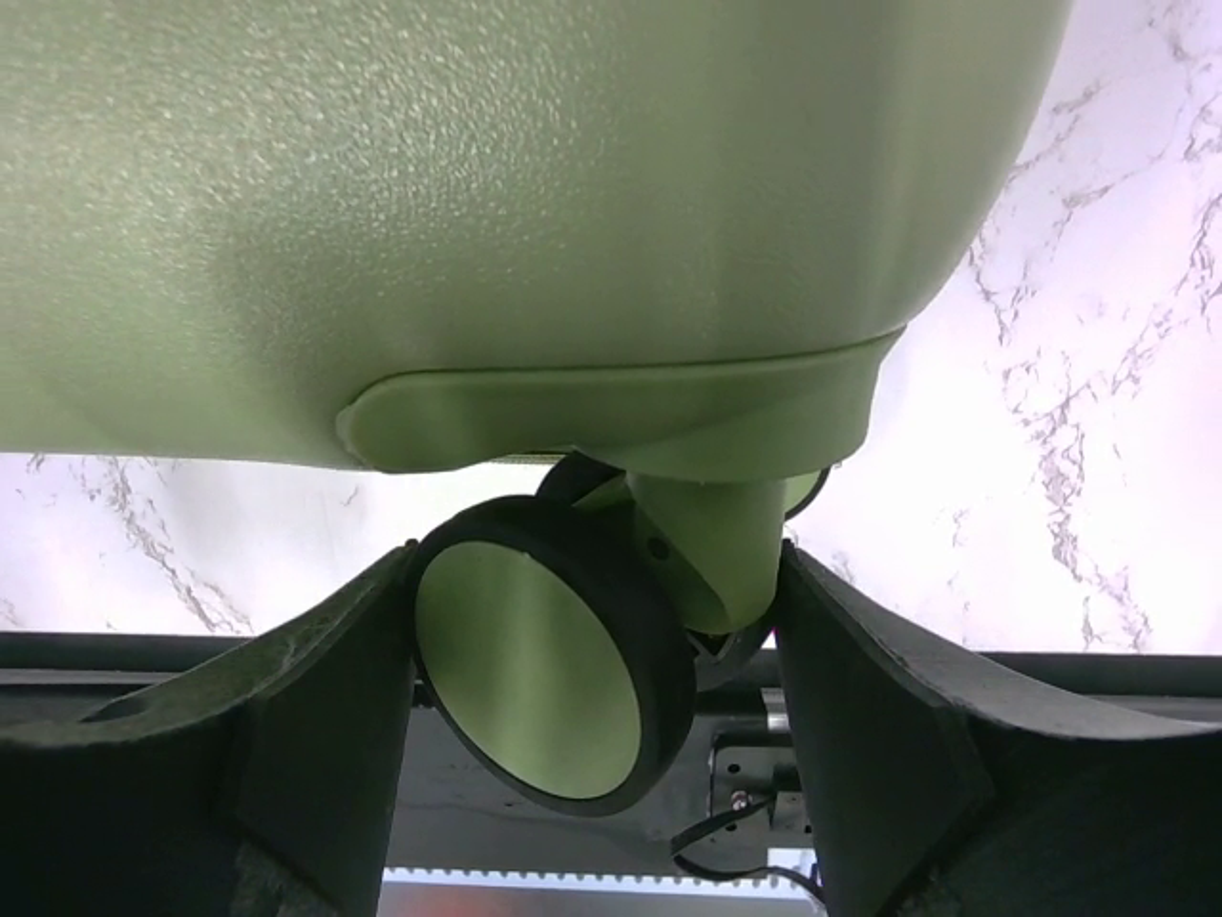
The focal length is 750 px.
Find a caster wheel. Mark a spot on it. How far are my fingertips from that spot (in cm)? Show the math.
Where the fingertips would meet: pixel (597, 565), depth ~ 14.9 cm
Caster wheel: pixel (554, 654), depth ~ 11.1 cm
Ahead = object depth - fingertip depth = 11.1 - 14.9 = -3.8 cm
Right of the fingertips ~ -0.6 cm
Down from the fingertips ~ 0.8 cm
Straight-line distance = sqrt(ahead**2 + right**2 + down**2) = sqrt((-3.8)**2 + (-0.6)**2 + 0.8**2) = 3.9 cm
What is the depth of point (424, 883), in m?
0.428
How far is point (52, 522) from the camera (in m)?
0.354
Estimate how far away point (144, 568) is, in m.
0.362
